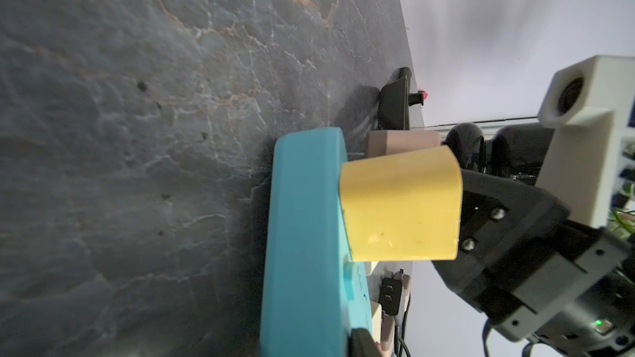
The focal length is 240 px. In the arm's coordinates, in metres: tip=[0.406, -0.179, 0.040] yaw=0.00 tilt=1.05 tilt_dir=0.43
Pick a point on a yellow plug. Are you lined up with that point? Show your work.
Yellow plug: pixel (398, 207)
Spot straight below the gripper: (244, 321)
Error right in the image ≈ 0.012 m
Error up in the image ≈ 0.051 m
Image right, in the arm's axes = (cos(yaw), sin(yaw)) = (cos(0.00), sin(0.00)) = (1.000, 0.000)
Image up, in the arm's axes = (-sin(yaw), cos(yaw)) = (0.000, 1.000)
Move = error right * image right + error up * image up = 0.012 * (1.000, 0.000) + 0.051 * (0.000, 1.000) = (0.012, 0.051) m
Target = tip + move = (0.406, -0.179) + (0.012, 0.051) = (0.418, -0.128) m
Distance to move = sqrt(0.012^2 + 0.051^2) = 0.052 m
Lined up (within 0.02 m)? 0.052 >= 0.02, so no
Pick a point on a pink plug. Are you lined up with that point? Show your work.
Pink plug: pixel (402, 143)
Spot straight below the gripper: (244, 321)
Error right in the image ≈ 0.062 m
Error up in the image ≈ 0.077 m
Image right, in the arm's axes = (cos(yaw), sin(yaw)) = (cos(0.00), sin(0.00)) = (1.000, 0.000)
Image up, in the arm's axes = (-sin(yaw), cos(yaw)) = (0.000, 1.000)
Move = error right * image right + error up * image up = 0.062 * (1.000, 0.000) + 0.077 * (0.000, 1.000) = (0.062, 0.077) m
Target = tip + move = (0.406, -0.179) + (0.062, 0.077) = (0.468, -0.102) m
Distance to move = sqrt(0.062^2 + 0.077^2) = 0.099 m
Lined up (within 0.02 m)? 0.099 >= 0.02, so no
